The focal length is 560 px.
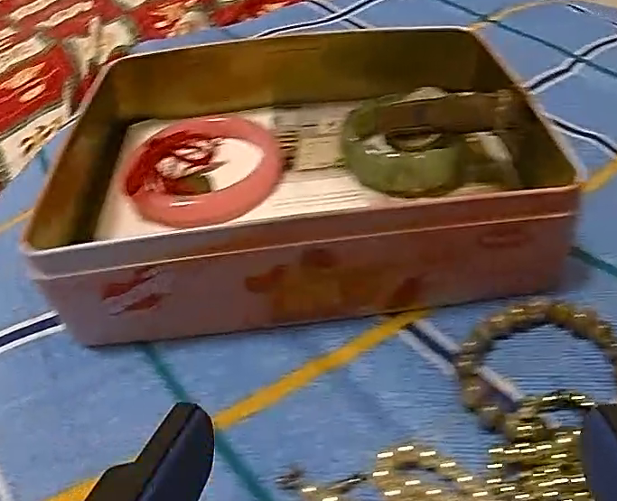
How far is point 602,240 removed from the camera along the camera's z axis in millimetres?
207

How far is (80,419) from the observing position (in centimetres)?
17.2

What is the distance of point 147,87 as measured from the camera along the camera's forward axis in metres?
0.284

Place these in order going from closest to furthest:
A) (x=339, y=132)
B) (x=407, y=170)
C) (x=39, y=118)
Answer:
(x=407, y=170)
(x=339, y=132)
(x=39, y=118)

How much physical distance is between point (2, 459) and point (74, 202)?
0.108m

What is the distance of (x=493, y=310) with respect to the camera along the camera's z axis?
0.623ft

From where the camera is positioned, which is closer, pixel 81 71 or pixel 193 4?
pixel 81 71

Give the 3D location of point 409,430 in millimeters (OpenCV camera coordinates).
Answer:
(30, 54, 160)

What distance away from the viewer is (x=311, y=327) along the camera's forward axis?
0.639 feet

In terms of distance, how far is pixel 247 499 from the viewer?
0.148 meters

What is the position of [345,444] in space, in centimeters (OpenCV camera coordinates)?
(1.0, 5.8, 15.9)

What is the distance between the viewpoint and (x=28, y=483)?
152 mm

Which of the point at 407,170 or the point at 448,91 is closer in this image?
the point at 407,170

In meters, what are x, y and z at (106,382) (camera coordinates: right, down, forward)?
(-0.072, 0.045, 0.183)

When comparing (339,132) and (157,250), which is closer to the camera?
(157,250)

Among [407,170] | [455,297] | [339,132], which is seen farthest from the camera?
[339,132]

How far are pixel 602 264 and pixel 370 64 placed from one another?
16.0cm

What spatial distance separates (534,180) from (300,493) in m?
0.156

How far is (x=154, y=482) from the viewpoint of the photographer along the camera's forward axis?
0.087m

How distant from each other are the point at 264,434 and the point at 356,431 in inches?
1.12

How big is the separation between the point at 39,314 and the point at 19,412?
4.7 centimetres

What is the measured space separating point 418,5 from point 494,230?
10.96 inches

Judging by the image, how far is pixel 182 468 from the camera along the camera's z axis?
9.8 centimetres
